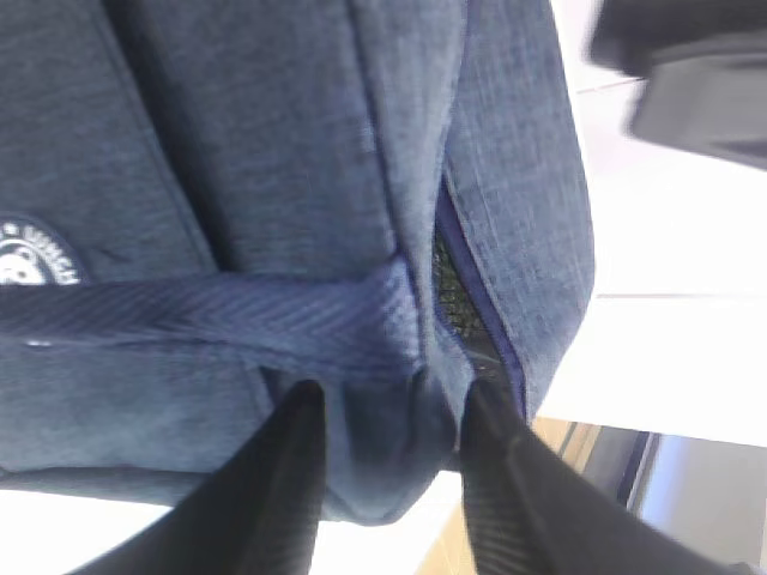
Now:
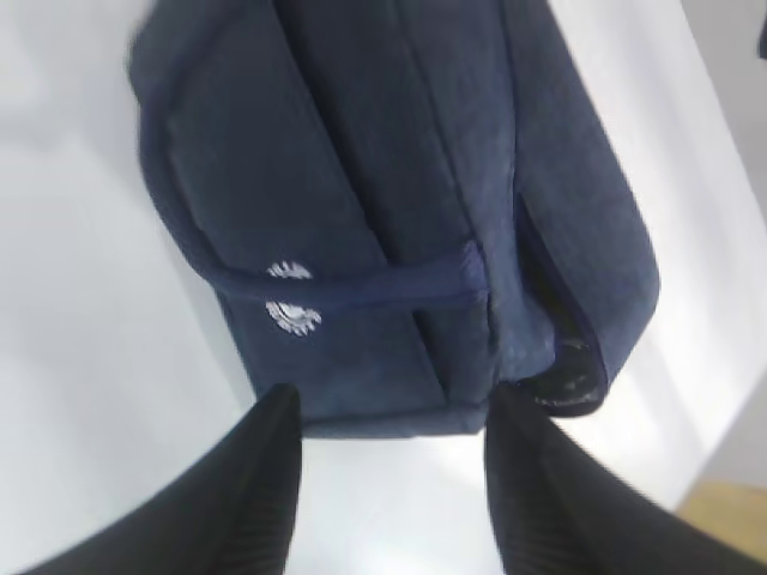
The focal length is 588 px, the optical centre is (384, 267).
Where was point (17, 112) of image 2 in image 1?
out of view
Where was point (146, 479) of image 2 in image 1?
out of view
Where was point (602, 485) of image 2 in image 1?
on the gripper
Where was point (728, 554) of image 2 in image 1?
on the gripper
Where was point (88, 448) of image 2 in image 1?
out of view
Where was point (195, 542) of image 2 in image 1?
on the gripper
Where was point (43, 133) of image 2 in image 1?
out of view
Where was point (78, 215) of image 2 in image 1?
out of view
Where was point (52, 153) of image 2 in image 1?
out of view
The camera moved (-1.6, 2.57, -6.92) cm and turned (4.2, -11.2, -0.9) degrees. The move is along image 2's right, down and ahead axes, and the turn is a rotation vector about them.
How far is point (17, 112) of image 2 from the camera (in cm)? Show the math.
Same point in image 1: out of view, so can't triangulate
Estimated depth ≈ 24.6 cm
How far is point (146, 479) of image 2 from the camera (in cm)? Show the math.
Same point in image 1: out of view, so can't triangulate
Estimated depth ≈ 27.7 cm
